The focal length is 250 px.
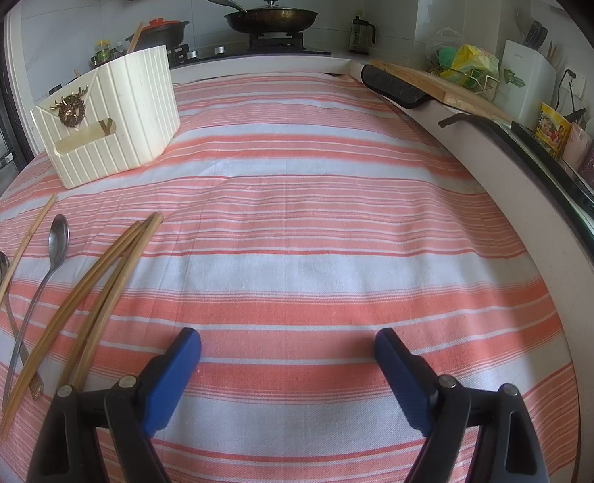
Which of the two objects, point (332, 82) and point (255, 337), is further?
point (332, 82)

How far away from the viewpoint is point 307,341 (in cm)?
11.1

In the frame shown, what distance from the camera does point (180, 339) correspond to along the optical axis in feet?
0.300

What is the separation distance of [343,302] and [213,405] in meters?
0.083

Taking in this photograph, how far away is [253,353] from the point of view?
106 millimetres

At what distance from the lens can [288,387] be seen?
0.315 ft

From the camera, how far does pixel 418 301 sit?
126mm

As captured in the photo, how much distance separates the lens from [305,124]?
0.275 m

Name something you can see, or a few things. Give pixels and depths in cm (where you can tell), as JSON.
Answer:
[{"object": "frying pan", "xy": [271, 16]}, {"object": "cutting board", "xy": [431, 83], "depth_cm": 25.7}]

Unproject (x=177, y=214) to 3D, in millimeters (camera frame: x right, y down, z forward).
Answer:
(-88, -21, 169)

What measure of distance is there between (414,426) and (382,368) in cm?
3.8

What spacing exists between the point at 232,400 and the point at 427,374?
0.267 ft

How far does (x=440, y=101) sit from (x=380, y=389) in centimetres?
31.9

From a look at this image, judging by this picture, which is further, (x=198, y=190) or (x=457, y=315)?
(x=198, y=190)

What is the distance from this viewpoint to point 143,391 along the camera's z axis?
5.6 centimetres

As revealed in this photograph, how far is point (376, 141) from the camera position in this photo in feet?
0.849

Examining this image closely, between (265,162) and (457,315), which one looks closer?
(457,315)

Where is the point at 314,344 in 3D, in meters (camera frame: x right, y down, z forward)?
(0.009, 0.049, 0.110)
